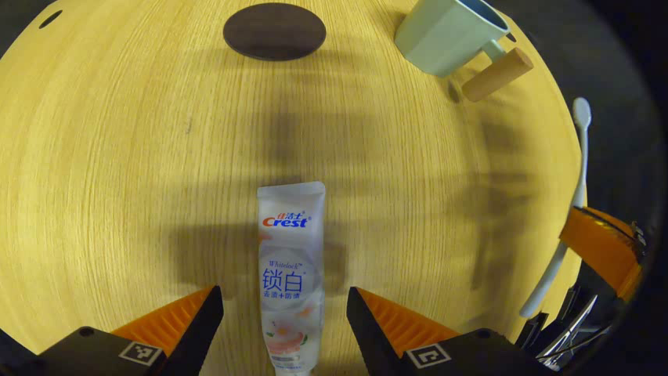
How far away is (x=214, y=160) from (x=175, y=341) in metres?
0.145

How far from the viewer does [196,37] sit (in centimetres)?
18.0

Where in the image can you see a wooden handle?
(498, 74)

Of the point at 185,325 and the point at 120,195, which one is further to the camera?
the point at 120,195

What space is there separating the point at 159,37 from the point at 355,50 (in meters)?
0.212

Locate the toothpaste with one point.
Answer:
(292, 276)

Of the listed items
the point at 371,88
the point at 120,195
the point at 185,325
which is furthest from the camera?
the point at 371,88

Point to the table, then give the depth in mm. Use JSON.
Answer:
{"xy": [99, 174], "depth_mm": 143}

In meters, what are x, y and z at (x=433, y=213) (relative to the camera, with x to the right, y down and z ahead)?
(0.093, 0.026, 0.220)

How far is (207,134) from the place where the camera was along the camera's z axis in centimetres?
17.4

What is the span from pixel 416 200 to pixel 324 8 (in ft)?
0.867

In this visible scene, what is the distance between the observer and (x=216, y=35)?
186mm

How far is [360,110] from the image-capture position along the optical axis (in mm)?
213

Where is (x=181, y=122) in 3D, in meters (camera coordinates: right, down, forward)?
(-0.121, -0.061, 0.169)

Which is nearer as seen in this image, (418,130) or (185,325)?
(185,325)

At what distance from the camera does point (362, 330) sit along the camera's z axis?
0.386 feet

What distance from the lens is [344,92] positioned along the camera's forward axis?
0.211 m

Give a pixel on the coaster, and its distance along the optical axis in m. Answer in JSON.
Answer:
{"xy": [274, 31], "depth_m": 0.201}

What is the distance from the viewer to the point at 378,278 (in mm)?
199

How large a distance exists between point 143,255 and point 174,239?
34mm

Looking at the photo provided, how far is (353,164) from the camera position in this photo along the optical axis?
0.203 meters
